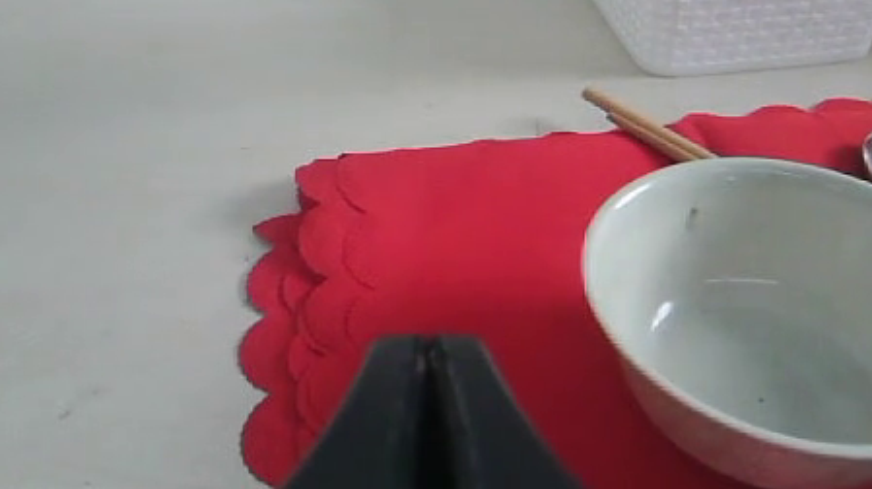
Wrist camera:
Only counting the approach direction, the red cloth seen at <447, 233> is forward of the fingertip plane by 10.0 inches.
Centering the tool tip on the red cloth seen at <447, 233> calls for a sideways translation of 0.3 inches right.
